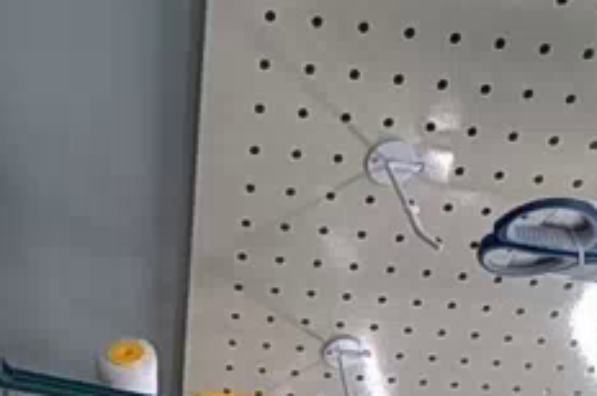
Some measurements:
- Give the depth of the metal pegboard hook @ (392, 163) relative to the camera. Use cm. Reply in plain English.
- Approximately 38.8cm.
